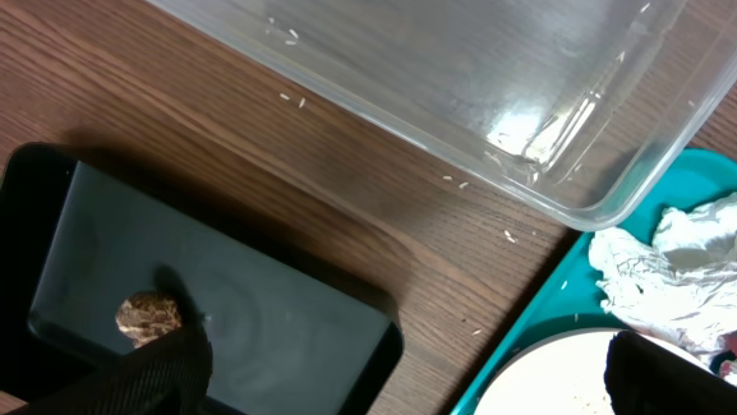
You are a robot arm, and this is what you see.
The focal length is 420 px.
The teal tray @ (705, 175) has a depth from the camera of 0.265 m.
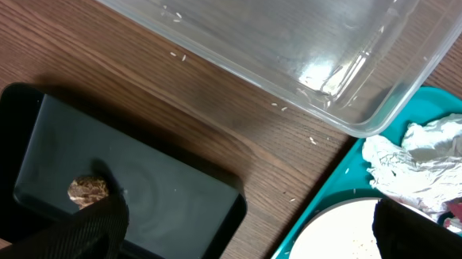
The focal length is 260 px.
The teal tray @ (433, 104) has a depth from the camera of 0.264 m.
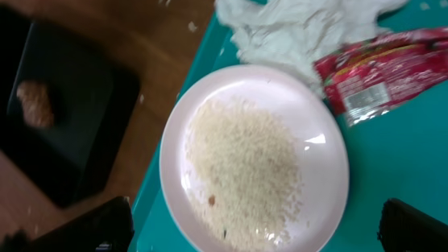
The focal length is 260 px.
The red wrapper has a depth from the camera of 0.195 m.
